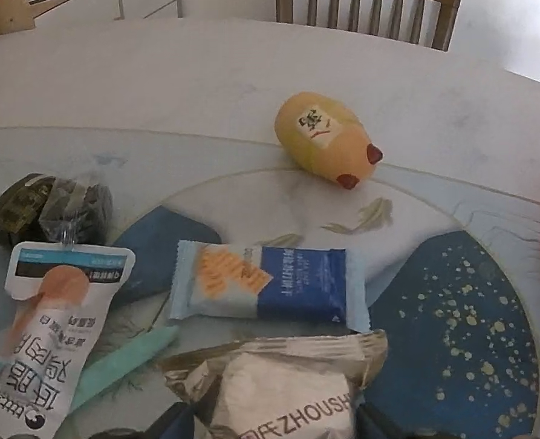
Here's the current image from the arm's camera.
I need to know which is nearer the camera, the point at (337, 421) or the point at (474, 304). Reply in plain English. Of the two, the point at (337, 421) and the point at (474, 304), the one nearest the camera is the point at (337, 421).
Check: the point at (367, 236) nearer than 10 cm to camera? no
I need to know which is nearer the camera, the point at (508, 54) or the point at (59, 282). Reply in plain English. Between the point at (59, 282) and the point at (508, 54), the nearer to the camera turns out to be the point at (59, 282).
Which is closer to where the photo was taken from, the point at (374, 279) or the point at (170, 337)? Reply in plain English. The nearer to the camera, of the point at (374, 279) and the point at (170, 337), is the point at (170, 337).
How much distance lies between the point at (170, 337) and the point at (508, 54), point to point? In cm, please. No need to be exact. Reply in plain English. The estimated distance from the point at (508, 54) to the point at (170, 337) is 121 cm.
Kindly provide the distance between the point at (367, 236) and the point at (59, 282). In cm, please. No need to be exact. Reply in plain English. The actual distance between the point at (367, 236) and the point at (59, 282) is close to 17 cm.
